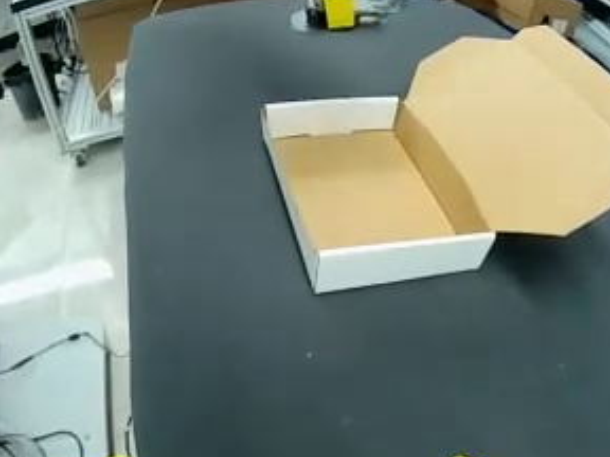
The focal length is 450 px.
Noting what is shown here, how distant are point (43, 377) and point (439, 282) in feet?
3.211

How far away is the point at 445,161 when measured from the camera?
0.390m

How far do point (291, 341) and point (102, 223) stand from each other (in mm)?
1288

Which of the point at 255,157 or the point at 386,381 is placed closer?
the point at 386,381

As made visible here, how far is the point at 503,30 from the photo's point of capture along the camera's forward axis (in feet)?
2.596

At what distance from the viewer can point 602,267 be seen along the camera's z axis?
1.188 feet

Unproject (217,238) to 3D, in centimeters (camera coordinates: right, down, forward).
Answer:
(-7.1, 0.7, 35.8)

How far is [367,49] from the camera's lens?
63.1cm

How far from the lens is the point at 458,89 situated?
41.2 centimetres

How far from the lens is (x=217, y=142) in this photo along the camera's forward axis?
1.471 feet

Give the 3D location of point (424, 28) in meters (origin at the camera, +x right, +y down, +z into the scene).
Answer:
(0.214, -0.365, 0.726)

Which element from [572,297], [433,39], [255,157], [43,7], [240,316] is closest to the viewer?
[240,316]

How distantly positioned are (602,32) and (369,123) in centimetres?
285.1

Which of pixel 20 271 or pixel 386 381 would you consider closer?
pixel 386 381

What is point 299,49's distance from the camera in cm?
61.7

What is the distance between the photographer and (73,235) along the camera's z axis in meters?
1.352

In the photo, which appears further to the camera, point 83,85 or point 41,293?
point 83,85

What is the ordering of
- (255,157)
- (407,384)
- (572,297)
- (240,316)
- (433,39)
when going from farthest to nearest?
(433,39) → (255,157) → (572,297) → (240,316) → (407,384)

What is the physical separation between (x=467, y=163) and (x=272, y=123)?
0.190 metres

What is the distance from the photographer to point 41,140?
5.778 feet

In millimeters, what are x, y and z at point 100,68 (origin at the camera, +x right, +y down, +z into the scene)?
(-799, -668, 1577)

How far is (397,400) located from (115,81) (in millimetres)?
1722

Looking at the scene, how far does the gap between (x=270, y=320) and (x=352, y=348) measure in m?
0.061
